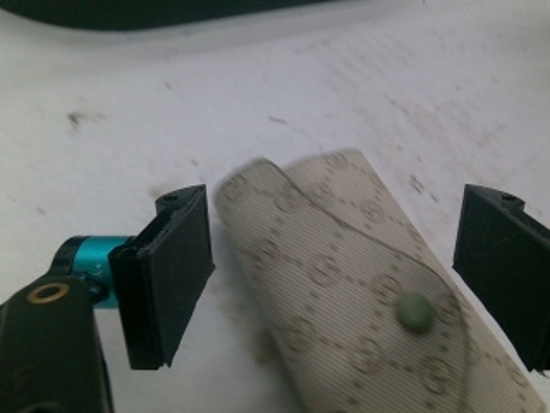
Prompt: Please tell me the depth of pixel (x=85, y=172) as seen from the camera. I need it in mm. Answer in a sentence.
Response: From the lens, pixel (x=85, y=172) is about 144 millimeters away.

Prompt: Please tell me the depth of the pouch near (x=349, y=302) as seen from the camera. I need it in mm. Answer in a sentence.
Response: From the lens, the pouch near (x=349, y=302) is about 111 millimeters away.

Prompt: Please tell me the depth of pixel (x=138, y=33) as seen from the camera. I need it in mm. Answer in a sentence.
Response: From the lens, pixel (x=138, y=33) is about 192 millimeters away.

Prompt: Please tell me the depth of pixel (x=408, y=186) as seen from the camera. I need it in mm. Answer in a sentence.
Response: From the lens, pixel (x=408, y=186) is about 163 millimeters away.

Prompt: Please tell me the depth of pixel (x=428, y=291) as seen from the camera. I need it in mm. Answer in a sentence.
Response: From the lens, pixel (x=428, y=291) is about 105 millimeters away.

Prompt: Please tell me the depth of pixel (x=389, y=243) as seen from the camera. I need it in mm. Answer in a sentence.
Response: From the lens, pixel (x=389, y=243) is about 123 millimeters away.

